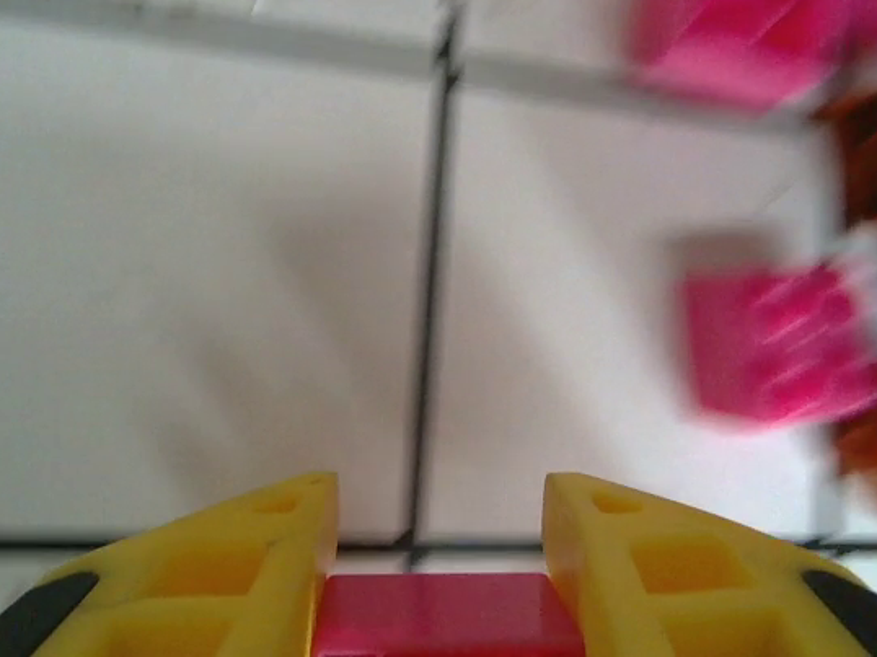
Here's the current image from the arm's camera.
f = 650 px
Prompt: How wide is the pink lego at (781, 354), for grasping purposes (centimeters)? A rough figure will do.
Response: Around 4 centimeters.

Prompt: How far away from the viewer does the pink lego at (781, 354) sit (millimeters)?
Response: Around 129 millimeters.

